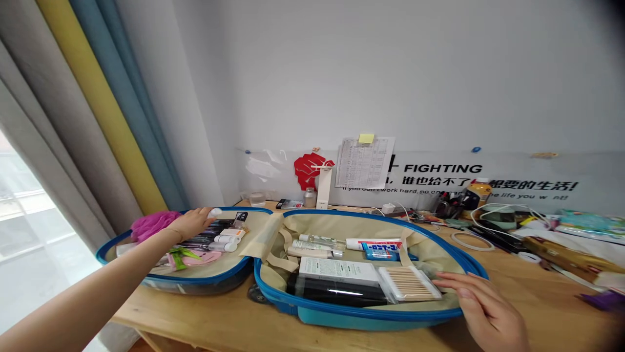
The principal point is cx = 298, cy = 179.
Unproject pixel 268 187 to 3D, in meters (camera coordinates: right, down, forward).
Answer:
(-0.172, 0.063, 0.890)

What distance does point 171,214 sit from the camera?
0.502m

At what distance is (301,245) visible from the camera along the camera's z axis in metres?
0.445

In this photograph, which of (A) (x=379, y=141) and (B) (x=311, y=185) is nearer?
(A) (x=379, y=141)

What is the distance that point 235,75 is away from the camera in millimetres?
651

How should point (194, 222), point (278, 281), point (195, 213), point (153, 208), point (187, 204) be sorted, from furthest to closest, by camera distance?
point (187, 204) → point (153, 208) → point (195, 213) → point (194, 222) → point (278, 281)

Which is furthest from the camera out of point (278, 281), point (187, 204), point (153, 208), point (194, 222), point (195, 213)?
point (187, 204)

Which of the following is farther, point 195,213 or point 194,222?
point 195,213

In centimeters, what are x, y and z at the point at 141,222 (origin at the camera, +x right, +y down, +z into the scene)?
(-47.9, 17.7, 47.0)

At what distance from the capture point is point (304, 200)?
0.784 meters

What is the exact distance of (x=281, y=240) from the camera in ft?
1.407

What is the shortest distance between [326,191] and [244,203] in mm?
488

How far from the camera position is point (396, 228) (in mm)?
484

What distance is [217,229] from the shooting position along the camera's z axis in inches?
20.79

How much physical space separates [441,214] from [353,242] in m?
0.485

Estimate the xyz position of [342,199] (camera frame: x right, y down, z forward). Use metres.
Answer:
(0.228, 0.141, 0.799)

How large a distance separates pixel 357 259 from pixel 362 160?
1.643ft

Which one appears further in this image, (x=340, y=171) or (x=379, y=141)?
(x=340, y=171)

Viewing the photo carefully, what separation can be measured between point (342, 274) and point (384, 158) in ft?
1.923

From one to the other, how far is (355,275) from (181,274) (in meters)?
0.352

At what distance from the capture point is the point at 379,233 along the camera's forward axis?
1.615ft

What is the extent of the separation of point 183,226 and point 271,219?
0.216 meters

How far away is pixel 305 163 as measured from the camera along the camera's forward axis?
750 mm
